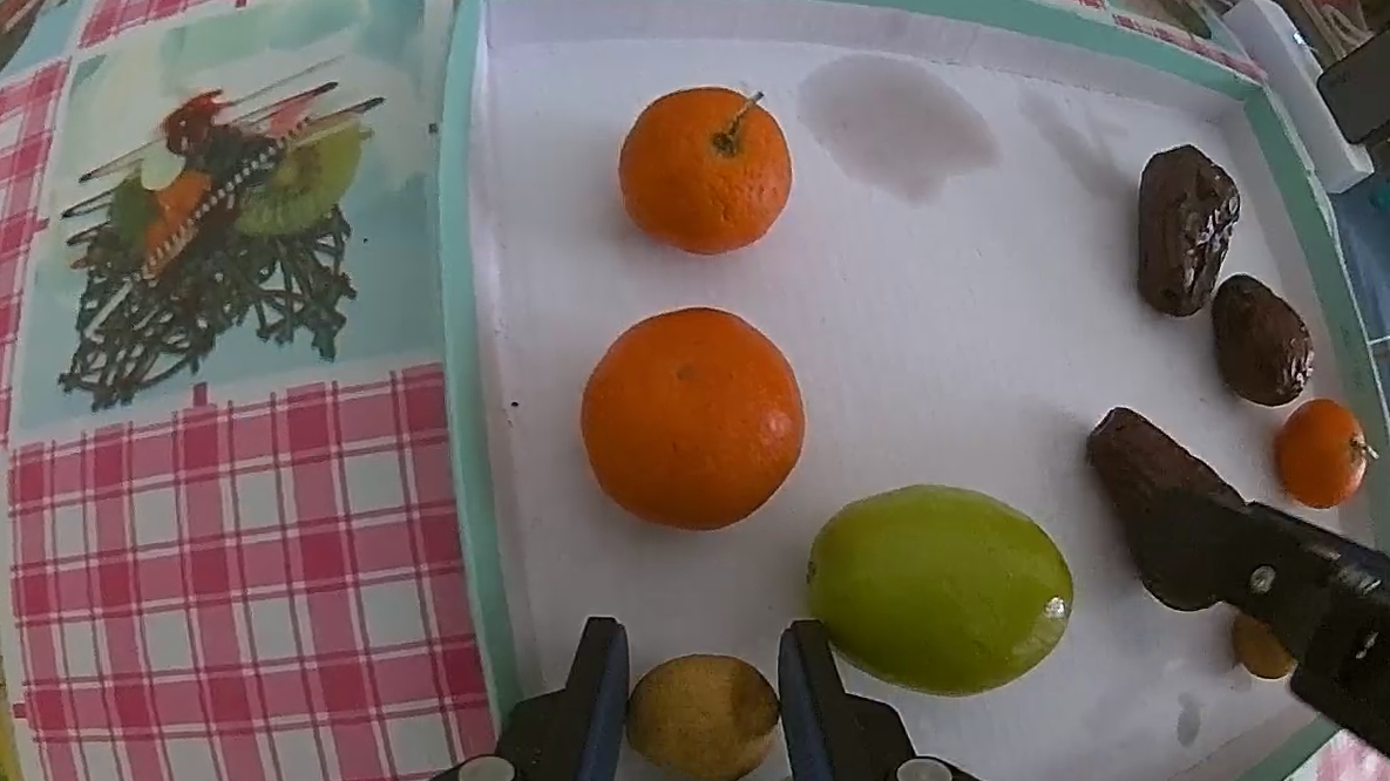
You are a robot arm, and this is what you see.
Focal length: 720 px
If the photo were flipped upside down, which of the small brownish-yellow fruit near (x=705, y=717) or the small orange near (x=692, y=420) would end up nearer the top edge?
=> the small brownish-yellow fruit
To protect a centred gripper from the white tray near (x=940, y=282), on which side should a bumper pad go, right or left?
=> right
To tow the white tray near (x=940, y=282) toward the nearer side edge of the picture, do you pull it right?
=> yes
